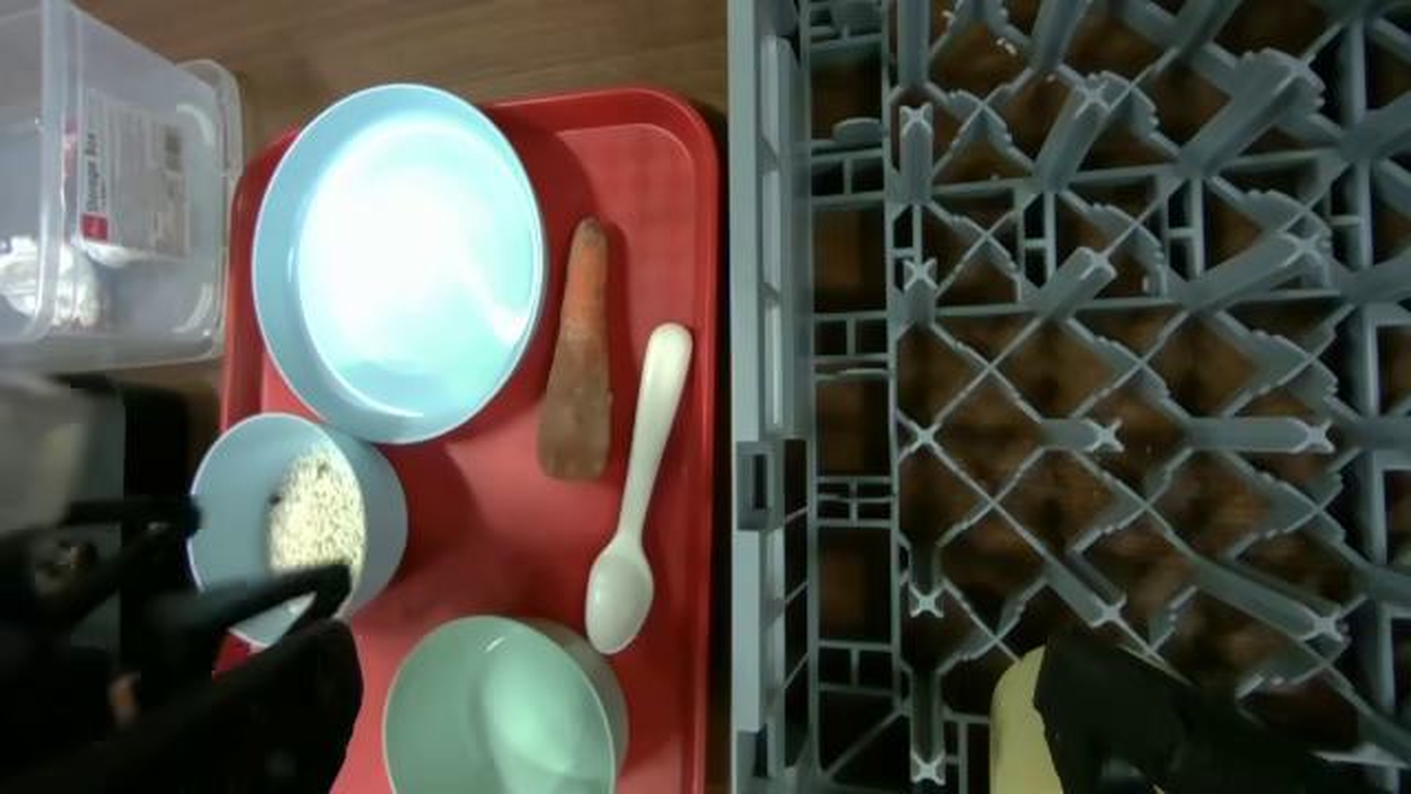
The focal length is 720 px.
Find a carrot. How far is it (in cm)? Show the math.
Location: (576, 422)
Opposite edges: (574, 234), (574, 479)
Span in pixels = 479 - 234 = 245 px
True span ≈ 12.0 cm
Distance from the camera = focal length × true span / span in pixels = 720 × 12.0 / 245 = 35.3 cm
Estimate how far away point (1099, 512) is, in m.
0.29
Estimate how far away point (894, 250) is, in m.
0.31
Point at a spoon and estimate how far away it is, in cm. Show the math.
Location: (620, 581)
Opposite edges: (611, 652), (661, 325)
Span in pixels = √((661 - 611)² + (652 - 325)²) = 331 px
True span ≈ 15.8 cm
Distance from the camera = focal length × true span / span in pixels = 720 × 15.8 / 331 = 34.4 cm
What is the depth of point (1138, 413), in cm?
28.7
